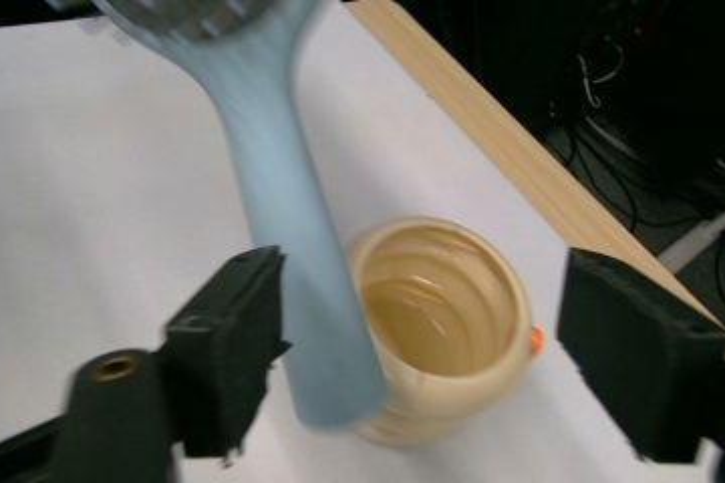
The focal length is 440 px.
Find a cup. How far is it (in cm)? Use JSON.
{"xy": [442, 296], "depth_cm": 24.8}
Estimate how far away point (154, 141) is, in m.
0.34
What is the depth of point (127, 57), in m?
0.38
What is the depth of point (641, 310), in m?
0.07
